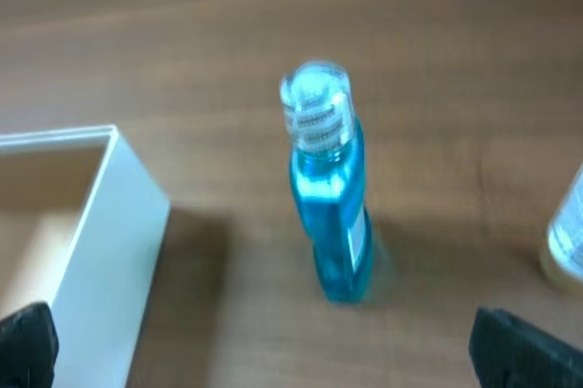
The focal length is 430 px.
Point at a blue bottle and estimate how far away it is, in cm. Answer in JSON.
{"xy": [324, 128], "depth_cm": 19.3}
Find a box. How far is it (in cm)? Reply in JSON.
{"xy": [16, 219], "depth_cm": 41.5}
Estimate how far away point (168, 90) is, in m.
0.49
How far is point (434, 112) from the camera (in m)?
0.39
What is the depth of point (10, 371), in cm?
7.6
